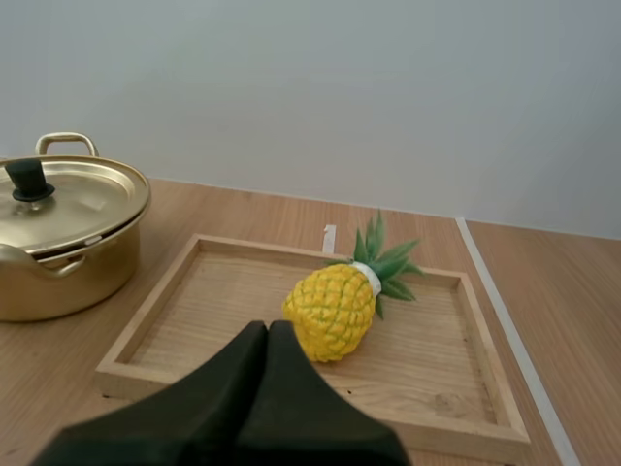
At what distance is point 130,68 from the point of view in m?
0.43

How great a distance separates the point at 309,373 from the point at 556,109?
446 millimetres

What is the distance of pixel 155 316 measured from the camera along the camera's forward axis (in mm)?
284

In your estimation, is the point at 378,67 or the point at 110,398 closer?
the point at 110,398

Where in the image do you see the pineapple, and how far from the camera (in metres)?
(332,311), 0.238 metres

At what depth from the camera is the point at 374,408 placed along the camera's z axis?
22.5 centimetres

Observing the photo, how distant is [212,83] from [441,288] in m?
0.33

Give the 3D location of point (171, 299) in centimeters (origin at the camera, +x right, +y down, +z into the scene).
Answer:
(-11.7, 5.2, 30.6)

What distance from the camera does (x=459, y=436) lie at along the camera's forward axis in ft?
0.72

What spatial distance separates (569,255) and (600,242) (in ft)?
0.24

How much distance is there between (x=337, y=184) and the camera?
480mm

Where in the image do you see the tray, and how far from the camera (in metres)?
[218,306], 0.304 metres

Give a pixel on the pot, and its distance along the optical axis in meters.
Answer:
[58,244], 0.242 meters

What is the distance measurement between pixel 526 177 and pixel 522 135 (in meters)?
0.05

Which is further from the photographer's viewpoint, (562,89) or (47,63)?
(47,63)

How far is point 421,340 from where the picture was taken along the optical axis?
294 millimetres

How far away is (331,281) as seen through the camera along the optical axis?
0.826 feet

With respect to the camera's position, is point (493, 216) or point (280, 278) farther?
point (493, 216)

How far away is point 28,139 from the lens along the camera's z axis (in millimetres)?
491

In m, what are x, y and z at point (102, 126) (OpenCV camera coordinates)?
(-0.268, -0.138, 0.470)
